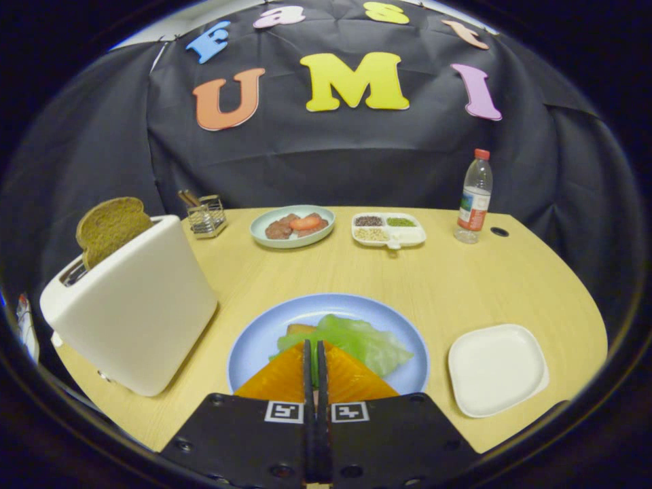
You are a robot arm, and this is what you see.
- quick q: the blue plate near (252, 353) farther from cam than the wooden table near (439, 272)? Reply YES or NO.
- NO
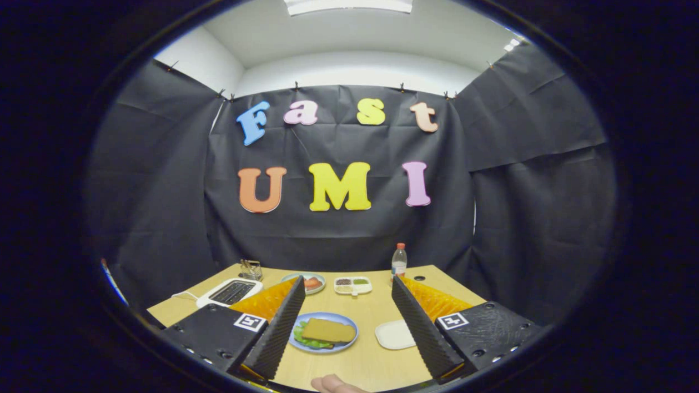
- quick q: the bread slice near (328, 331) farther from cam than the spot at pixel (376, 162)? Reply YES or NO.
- NO
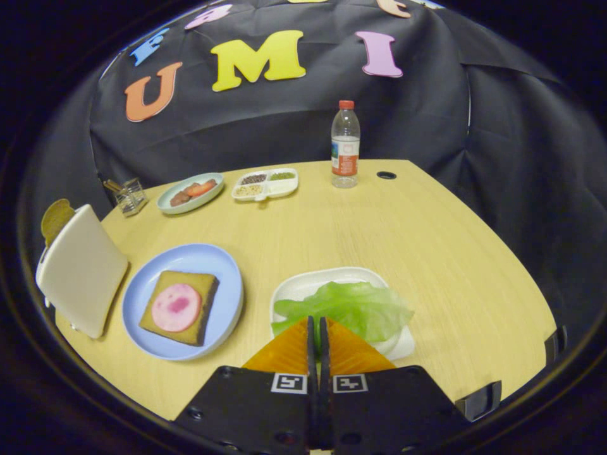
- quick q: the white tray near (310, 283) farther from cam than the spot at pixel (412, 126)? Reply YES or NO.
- NO
